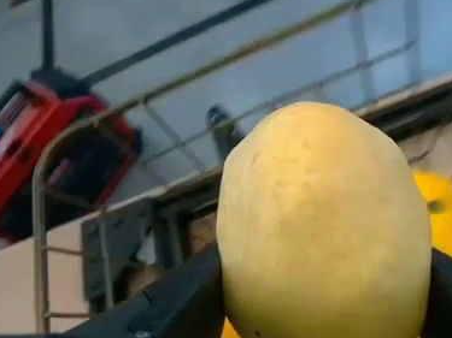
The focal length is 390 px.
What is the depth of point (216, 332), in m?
0.088
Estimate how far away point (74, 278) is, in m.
0.306
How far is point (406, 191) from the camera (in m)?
0.092
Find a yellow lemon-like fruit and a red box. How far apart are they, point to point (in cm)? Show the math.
Yellow lemon-like fruit: at (326, 250), depth ≈ 8.4 cm
Red box: at (17, 165), depth ≈ 109.2 cm
Offset in the image plane ≈ 77.0 cm
Depth offset = 109.2 − 8.4 = 100.8 cm
Total distance = √(offset in the image plane² + depth offset²) = √(77.0² + 100.8²) = 126.8 cm
